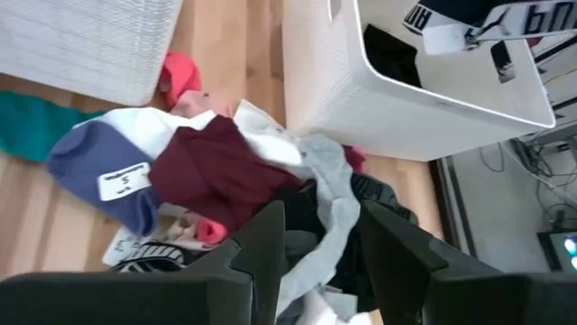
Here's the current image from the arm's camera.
relative depth pixel column 307, row 154 wrt pixel column 144, row 212: 7 centimetres
range to pixel column 243, row 220: 32 centimetres
pixel column 38, row 68-pixel column 535, row 205 closer to camera: pixel column 38, row 68
depth reading for pixel column 11, row 39: 26 centimetres
measured depth of pixel column 313, row 205: 35 centimetres
